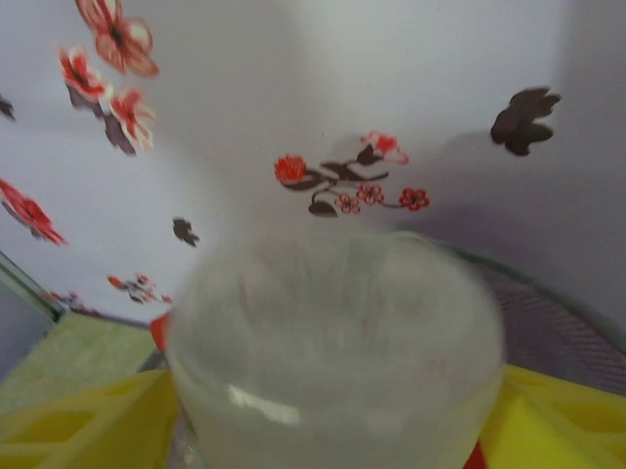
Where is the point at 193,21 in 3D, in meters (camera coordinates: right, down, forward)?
(-0.079, -0.138, 0.243)

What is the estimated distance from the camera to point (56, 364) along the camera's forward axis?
0.620m

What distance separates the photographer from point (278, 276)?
4.82 inches

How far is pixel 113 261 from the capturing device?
525 mm

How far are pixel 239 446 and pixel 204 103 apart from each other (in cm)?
25.8

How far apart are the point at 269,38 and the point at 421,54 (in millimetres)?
93

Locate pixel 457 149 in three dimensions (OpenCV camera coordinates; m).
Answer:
(0.090, -0.054, 0.243)

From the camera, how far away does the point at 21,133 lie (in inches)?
15.40

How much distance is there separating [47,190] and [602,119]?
0.537m

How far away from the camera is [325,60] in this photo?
0.760ft

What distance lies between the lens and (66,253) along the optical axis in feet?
1.844

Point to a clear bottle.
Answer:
(333, 333)

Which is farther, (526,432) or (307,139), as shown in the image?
(307,139)

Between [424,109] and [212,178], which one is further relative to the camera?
[212,178]

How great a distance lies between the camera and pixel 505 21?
18.7cm

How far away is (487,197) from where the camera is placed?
259 millimetres

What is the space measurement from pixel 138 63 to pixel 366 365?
0.287 metres

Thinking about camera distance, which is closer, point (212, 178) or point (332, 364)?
point (332, 364)
